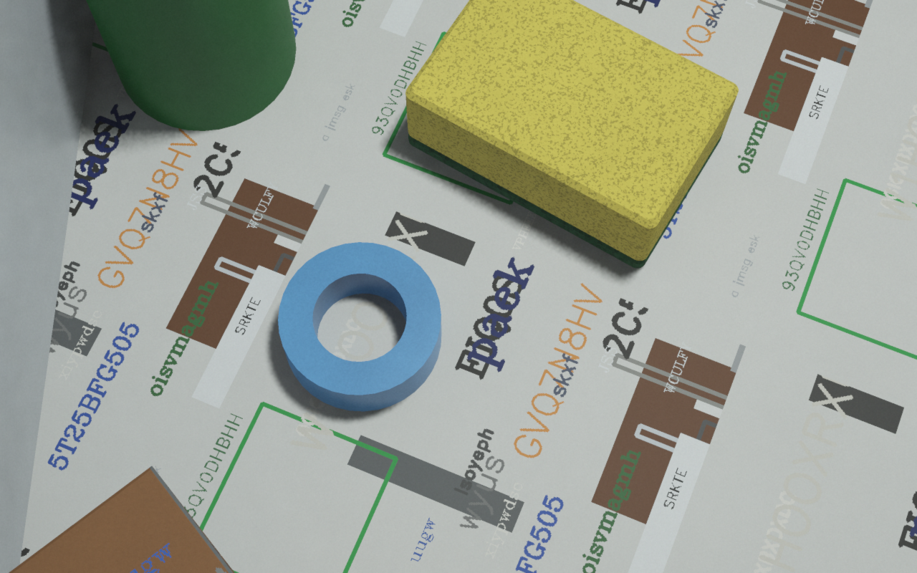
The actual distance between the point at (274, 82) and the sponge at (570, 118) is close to 11.4 cm.
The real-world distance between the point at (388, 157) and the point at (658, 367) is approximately 12.5 cm.
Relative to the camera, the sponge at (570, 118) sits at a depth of 49.9 cm.
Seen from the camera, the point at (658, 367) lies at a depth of 50.6 cm.
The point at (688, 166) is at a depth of 49.3 cm.
